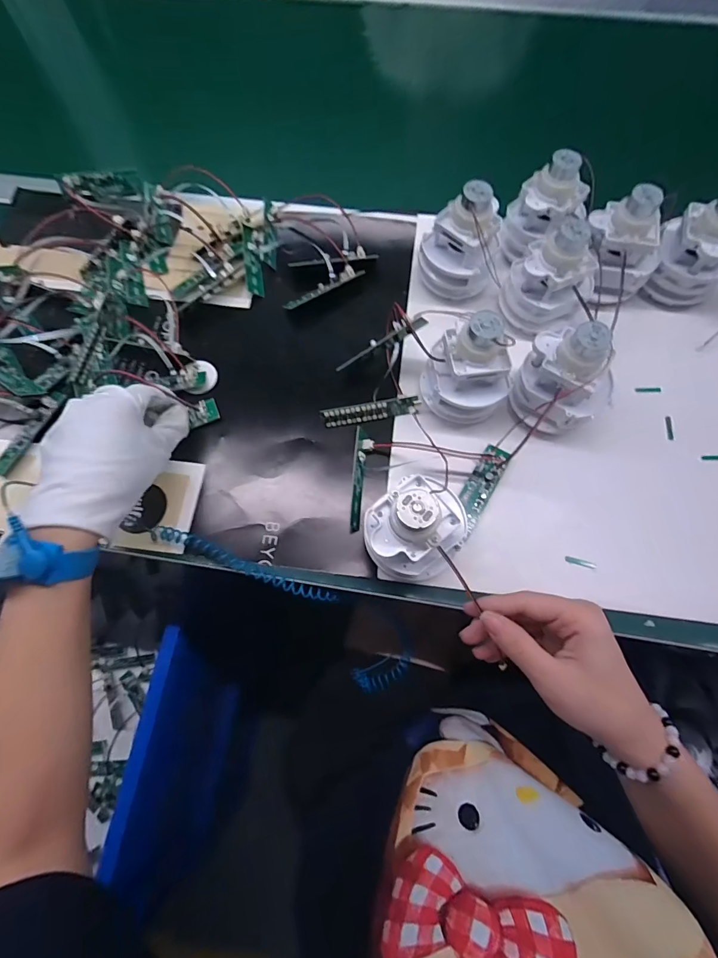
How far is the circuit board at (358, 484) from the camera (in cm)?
33.0
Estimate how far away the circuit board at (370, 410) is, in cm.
35.1
